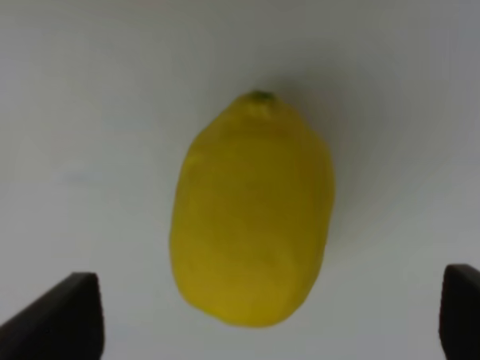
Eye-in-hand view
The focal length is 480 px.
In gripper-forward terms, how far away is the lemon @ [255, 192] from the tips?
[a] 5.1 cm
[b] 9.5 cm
[a] 5.1 cm
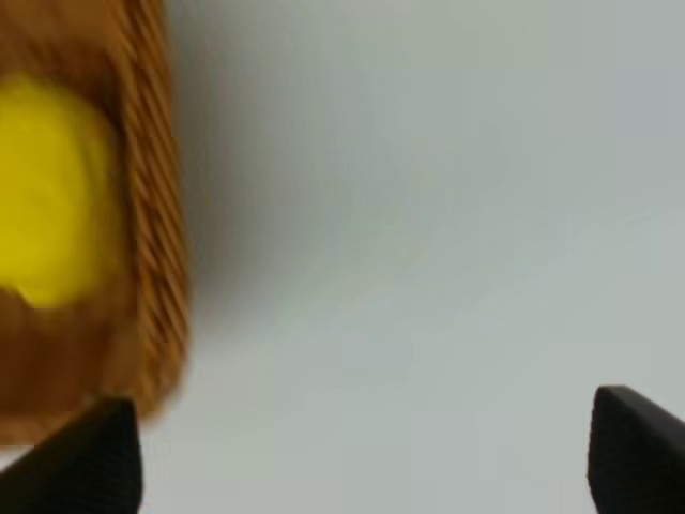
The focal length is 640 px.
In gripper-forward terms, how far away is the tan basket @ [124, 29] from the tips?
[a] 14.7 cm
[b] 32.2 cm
[a] 14.7 cm
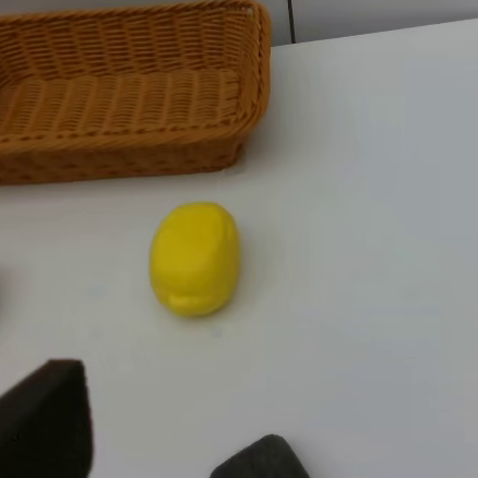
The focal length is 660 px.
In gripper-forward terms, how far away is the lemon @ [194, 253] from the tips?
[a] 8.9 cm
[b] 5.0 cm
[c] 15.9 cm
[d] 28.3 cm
[d] 28.3 cm
